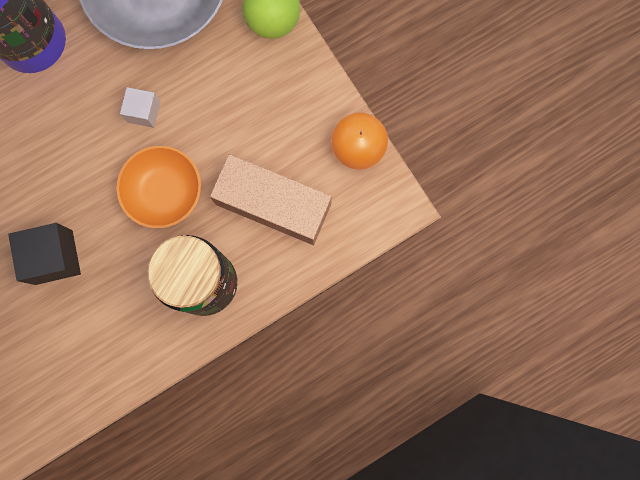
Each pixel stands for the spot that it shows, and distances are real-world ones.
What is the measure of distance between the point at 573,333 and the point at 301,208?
2.827ft

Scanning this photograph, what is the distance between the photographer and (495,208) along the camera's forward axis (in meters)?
1.53

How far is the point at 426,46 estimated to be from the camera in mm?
1578

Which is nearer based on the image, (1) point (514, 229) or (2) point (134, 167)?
(2) point (134, 167)

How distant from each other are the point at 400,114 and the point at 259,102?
2.247 feet

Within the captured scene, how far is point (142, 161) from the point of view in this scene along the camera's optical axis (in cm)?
89.7

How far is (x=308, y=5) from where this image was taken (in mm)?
1592

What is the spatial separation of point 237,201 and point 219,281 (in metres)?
0.12

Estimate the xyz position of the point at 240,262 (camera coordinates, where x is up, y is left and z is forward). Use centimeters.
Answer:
(-2.7, 9.7, 89.5)

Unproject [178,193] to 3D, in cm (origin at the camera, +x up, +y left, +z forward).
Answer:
(5.7, 17.3, 90.4)

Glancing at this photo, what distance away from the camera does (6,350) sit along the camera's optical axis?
34.71 inches

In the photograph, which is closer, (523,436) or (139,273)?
(139,273)

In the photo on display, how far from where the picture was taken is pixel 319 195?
0.85m

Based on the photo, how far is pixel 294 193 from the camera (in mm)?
854

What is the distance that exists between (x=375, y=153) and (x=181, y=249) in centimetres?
25.7

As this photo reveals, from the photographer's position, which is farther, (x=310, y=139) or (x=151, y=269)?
(x=310, y=139)

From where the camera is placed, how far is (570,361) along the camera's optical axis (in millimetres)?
1482
